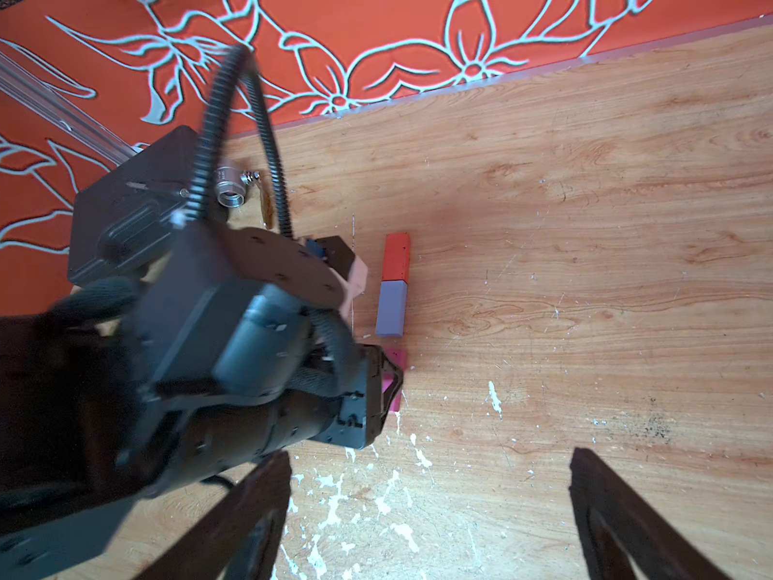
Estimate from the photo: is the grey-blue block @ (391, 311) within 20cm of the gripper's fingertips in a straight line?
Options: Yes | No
No

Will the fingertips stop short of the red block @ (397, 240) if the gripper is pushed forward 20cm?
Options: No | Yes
Yes

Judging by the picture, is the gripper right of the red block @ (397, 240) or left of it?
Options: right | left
right

